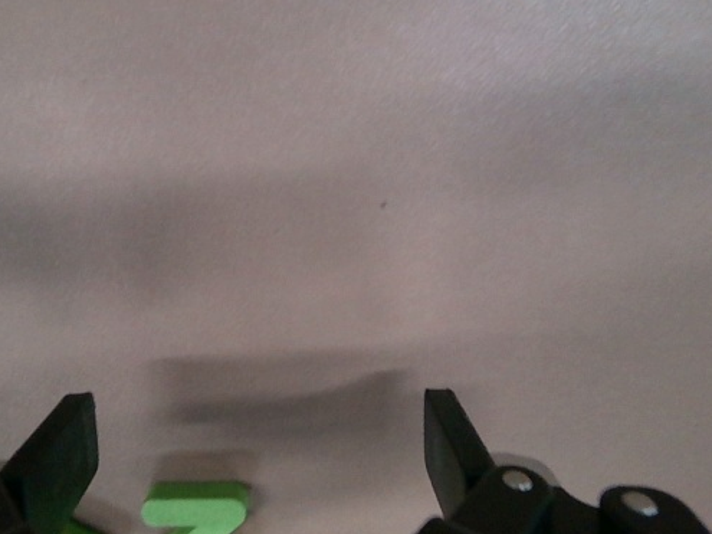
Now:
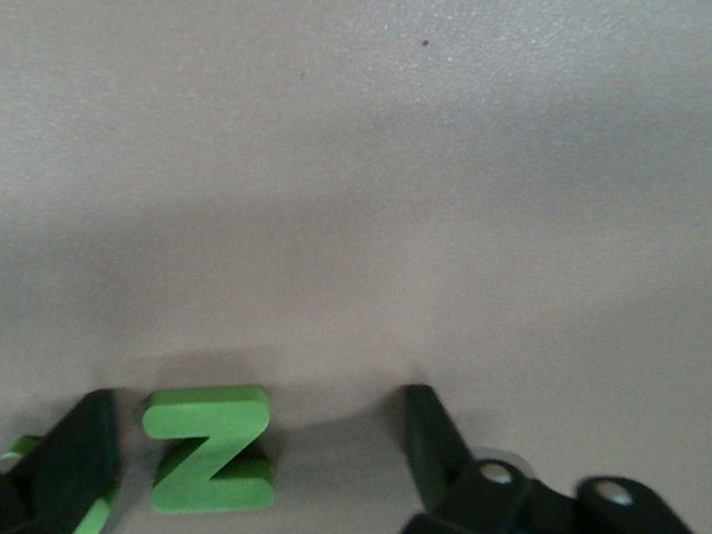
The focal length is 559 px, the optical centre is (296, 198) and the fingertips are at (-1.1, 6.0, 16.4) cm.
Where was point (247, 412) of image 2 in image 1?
[227, 508]
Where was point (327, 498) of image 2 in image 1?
out of view
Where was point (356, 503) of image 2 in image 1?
out of view
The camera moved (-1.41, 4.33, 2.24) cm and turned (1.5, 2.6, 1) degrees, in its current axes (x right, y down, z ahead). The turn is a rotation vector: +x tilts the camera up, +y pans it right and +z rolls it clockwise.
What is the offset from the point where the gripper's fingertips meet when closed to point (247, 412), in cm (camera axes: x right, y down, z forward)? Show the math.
In image 1: (227, 508)
Lens distortion: small
With the camera's turn undone = (227, 508) rotated by (-1.5, -2.6, -1) degrees = (206, 531)
Shift in y = 531 − 412 = 119 px
Pixels from centre = 531 − 198 = 333 px
Depth = (focal length × move down − pixels from centre × move ahead) / shift = (559 × 4.33 − 333 × 2.24) / 119 = (2420.47 − 745.92) / 119 = 1674.55 / 119 = 14.1 cm
Right of the camera = (x − centre x) × depth / focal length = (247 − 296) × 14.1 / 559 = -1.2 cm
Down from the camera = (y − centre y) × depth / focal length = (412 − 198) × 14.1 / 559 = 5.4 cm
From the fingertips = (right, down, depth) − fingertips = (-1.2, 5.4, 14.1) − (-1.1, 6.0, 16.4) = (-0.1, -0.6, -2.3) cm
Is that point where the fingertips would close? yes
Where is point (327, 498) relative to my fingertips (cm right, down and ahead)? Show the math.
In image 1: out of view, so can't triangulate
Depth by eye ≈ 14.9 cm
Right of the camera = (x − centre x) × depth / focal length = (327 − 296) × 14.9 / 559 = 0.8 cm
Down from the camera = (y − centre y) × depth / focal length = (498 − 198) × 14.9 / 559 = 8.0 cm
From the fingertips = (right, down, depth) − fingertips = (0.8, 8.0, 14.9) − (-1.1, 6.0, 16.4) = (1.9, 2.0, -1.5) cm
Is that point where the fingertips would close? no
